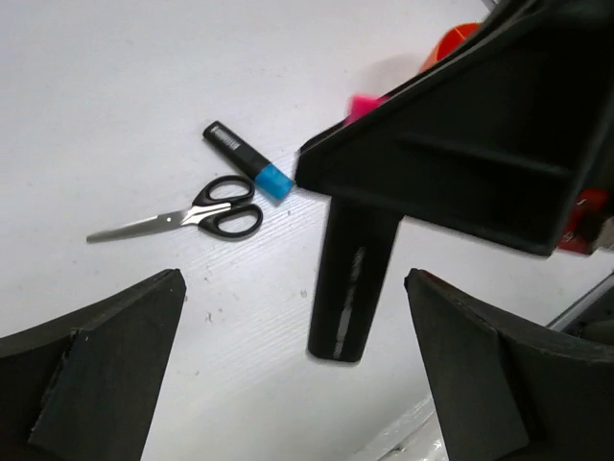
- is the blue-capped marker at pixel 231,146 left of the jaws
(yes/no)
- Yes.
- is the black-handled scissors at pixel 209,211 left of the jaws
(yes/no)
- Yes.
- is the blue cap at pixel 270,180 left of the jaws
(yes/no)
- Yes.
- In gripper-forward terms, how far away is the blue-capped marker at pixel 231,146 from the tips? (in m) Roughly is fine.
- 0.22 meters.
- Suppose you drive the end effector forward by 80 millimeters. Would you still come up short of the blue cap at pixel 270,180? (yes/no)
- Yes.
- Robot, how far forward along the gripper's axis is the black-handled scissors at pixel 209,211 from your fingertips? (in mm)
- 162 millimeters.
